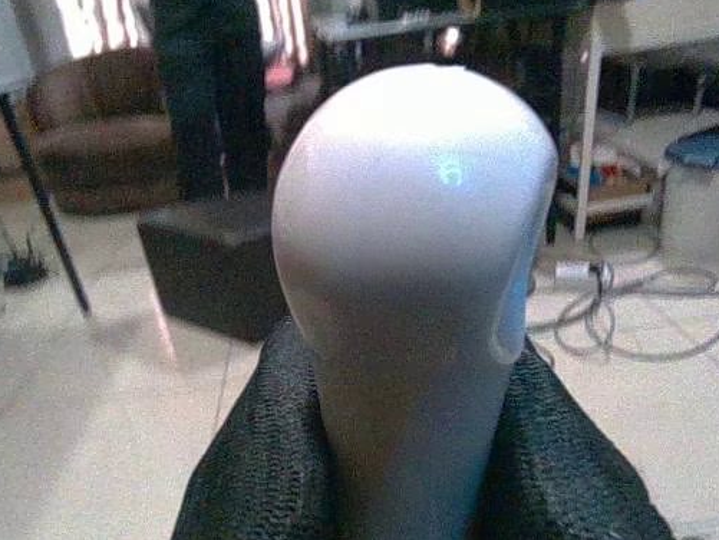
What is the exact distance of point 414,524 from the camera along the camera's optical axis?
0.211 ft

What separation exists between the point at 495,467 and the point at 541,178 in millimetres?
33

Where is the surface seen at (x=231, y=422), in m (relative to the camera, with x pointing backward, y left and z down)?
(-0.068, 0.015, 0.018)

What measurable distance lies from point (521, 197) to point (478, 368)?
0.018 metres

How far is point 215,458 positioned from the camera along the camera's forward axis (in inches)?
2.52

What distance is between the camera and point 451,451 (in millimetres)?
60

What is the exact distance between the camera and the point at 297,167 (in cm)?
6.3

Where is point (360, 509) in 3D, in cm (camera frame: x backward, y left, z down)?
(-6.5, 0.0, 2.7)

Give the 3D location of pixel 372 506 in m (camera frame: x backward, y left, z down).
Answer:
(-0.064, -0.001, 0.026)

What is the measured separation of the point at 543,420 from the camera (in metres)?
0.066

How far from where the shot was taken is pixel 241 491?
0.058 meters

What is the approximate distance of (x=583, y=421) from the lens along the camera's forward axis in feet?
0.221

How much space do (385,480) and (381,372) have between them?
0.014 m

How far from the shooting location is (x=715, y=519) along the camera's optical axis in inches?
33.52

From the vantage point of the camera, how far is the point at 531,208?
0.061 m
